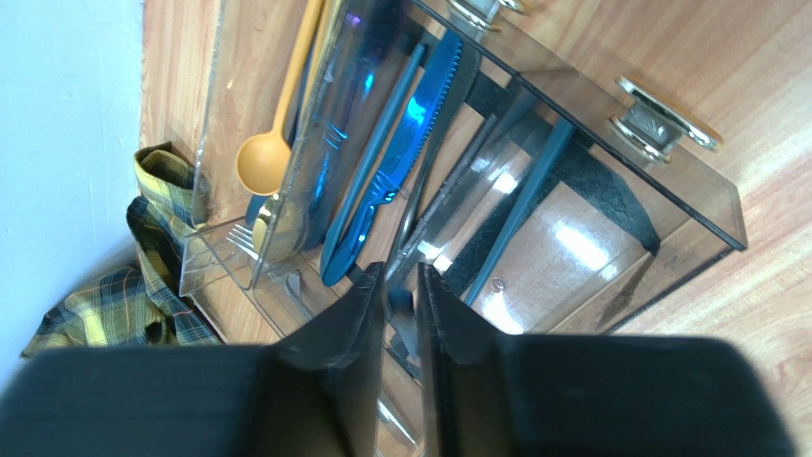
Fingertips: closer than 8 inches to the cutlery at pixel (382, 181)? Yes or no? -> yes
Should the hand be moved left or right to match up with the dark grey stick at pixel (453, 186)? Reply in plain English. -> Right, I think.
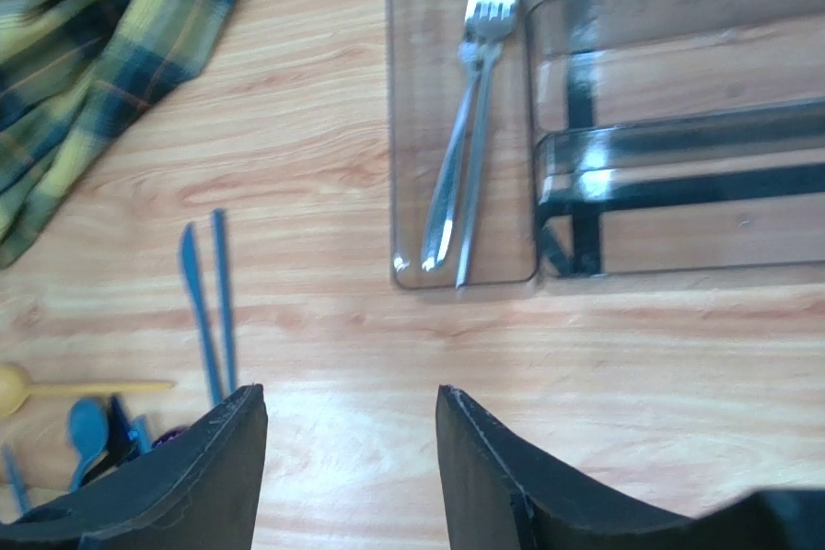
Fingertips: closer than 6 inches to the tray at pixel (724, 124)? Yes or no? -> no
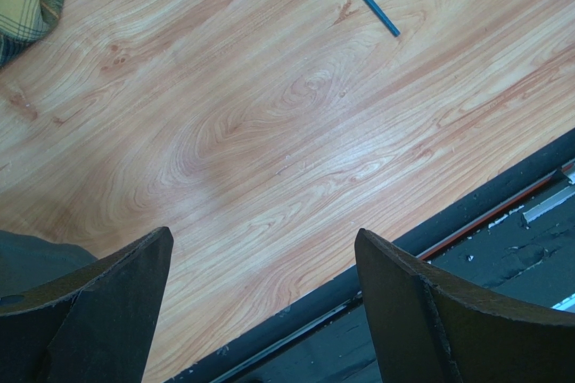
Fingertips: closer than 19 inches to the thin dark grey stick at pixel (383, 16)? Yes or no? -> yes
